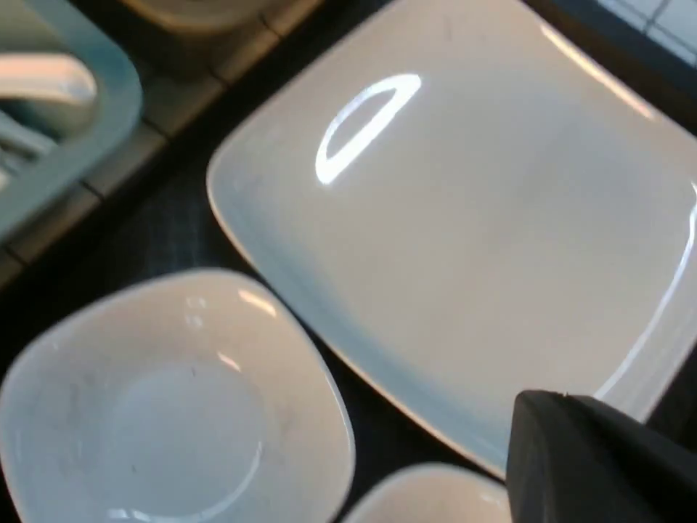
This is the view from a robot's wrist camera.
**Straight-line distance, the plate near x=480, y=240 to the back dish near x=168, y=407? Answer in a sentence.**
Between the plate near x=480, y=240 and the back dish near x=168, y=407, the distance is 0.174 m.

**Straight-line distance, pixel x=449, y=479 to pixel x=493, y=197? Answer in a sentence.**
Between pixel x=449, y=479 and pixel x=493, y=197, the distance is 0.152 m.

**Straight-line distance, pixel x=20, y=201 to pixel x=537, y=349? Answer in a sentence.**
Between pixel x=20, y=201 and pixel x=537, y=349, the distance is 0.237 m.

